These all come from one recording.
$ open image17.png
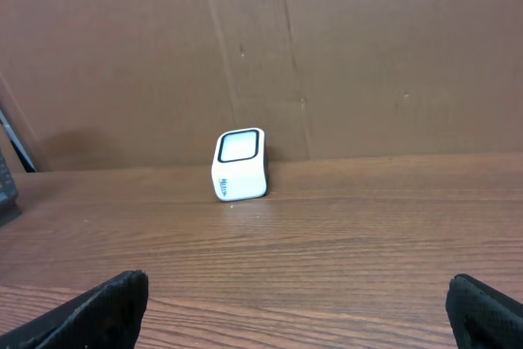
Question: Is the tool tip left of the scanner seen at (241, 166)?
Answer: Nope.

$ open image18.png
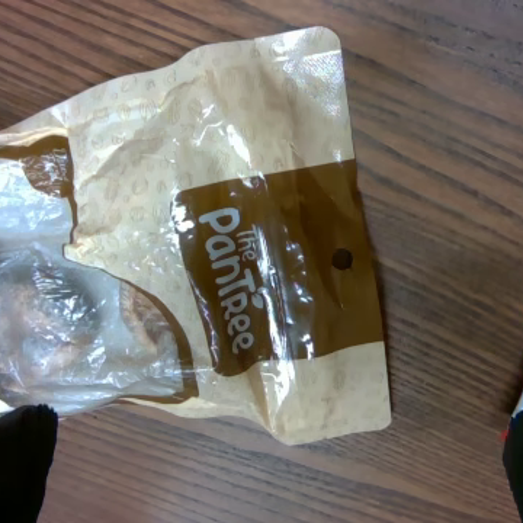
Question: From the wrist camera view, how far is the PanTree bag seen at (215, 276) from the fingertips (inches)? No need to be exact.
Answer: 3

